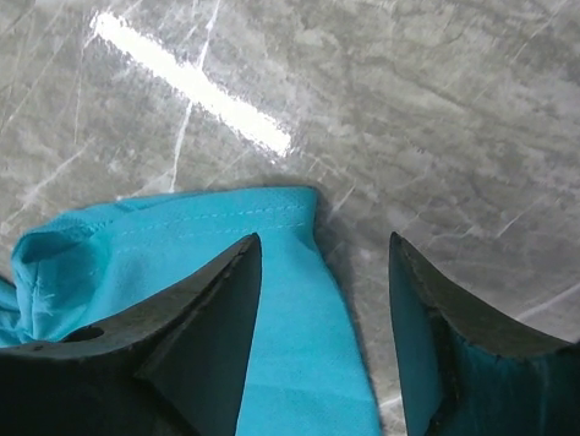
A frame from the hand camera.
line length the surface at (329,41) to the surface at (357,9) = 1.3 centimeters.
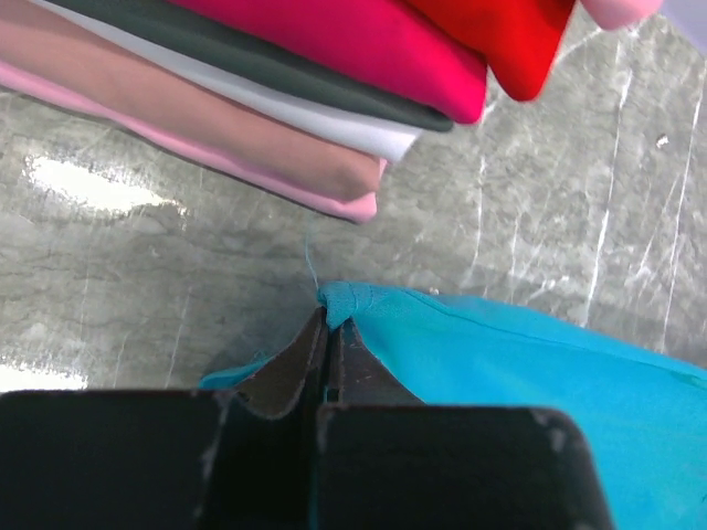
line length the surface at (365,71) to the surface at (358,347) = 8.9 centimeters.
